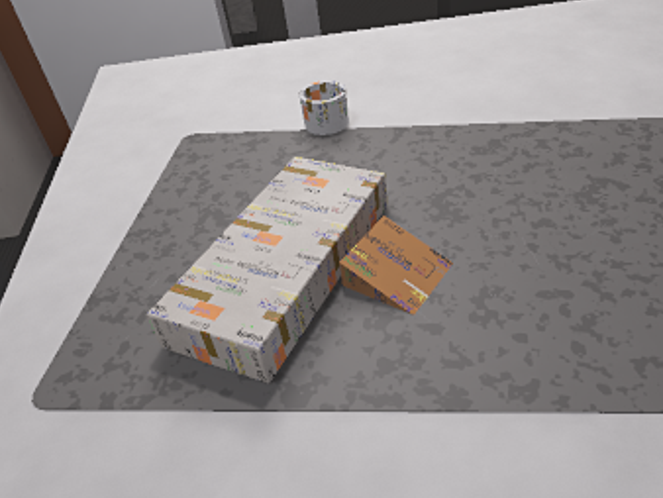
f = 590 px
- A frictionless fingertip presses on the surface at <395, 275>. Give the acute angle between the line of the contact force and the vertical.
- 22°
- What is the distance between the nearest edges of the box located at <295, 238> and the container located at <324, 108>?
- 3.3 inches
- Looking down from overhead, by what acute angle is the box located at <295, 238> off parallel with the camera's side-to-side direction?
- 63°
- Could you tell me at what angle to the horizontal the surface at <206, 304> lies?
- 0°
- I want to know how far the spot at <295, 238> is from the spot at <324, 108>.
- 7.2 inches
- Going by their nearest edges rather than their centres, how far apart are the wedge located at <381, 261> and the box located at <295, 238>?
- 0.2 inches
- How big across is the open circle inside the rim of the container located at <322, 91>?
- 1.4 inches
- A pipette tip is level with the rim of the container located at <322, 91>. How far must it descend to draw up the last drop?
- 1.1 inches
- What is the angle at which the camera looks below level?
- 41°
